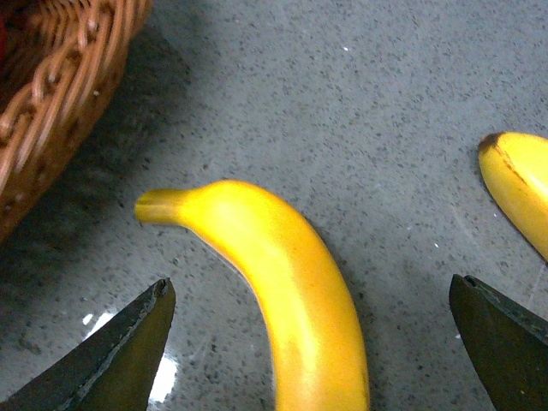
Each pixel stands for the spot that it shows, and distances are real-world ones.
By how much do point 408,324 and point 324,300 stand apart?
5.9 centimetres

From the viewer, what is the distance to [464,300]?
0.10 metres

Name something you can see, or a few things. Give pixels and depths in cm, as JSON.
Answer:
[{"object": "table", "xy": [385, 102], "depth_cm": 20.4}, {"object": "banana", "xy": [274, 266], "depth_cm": 13.0}]

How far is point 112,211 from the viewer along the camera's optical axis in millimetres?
175

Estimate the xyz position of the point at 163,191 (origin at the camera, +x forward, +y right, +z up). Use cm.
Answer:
(16.3, -5.3, 0.9)

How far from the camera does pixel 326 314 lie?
12.6cm

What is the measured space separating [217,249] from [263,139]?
0.248 feet

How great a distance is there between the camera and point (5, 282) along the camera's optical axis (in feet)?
0.53

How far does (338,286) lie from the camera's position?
13.2 centimetres

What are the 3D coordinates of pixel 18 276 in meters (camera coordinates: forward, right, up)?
(0.163, -0.124, -0.032)

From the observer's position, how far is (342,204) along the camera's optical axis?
0.18 m

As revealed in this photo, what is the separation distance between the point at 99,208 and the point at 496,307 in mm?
174

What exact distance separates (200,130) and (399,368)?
159 mm

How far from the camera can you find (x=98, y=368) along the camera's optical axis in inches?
2.60

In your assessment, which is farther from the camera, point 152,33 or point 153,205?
point 152,33

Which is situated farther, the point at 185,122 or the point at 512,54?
the point at 512,54

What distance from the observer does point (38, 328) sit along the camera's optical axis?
15.5 cm

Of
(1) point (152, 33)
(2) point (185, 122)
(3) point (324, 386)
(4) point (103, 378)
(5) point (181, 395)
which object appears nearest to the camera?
(4) point (103, 378)
